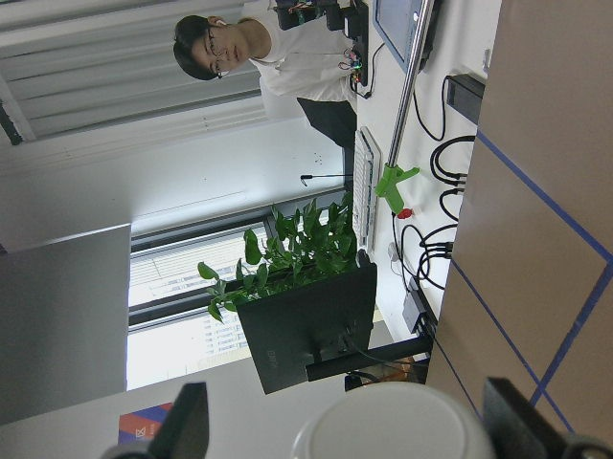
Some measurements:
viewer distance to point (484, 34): 62.9 centimeters
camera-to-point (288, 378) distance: 120.4 centimeters
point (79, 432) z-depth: 242.3 centimeters
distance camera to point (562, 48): 40.0 centimeters
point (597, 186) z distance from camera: 40.2 centimeters
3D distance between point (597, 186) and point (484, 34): 32.9 centimeters
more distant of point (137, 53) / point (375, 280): Point (137, 53)
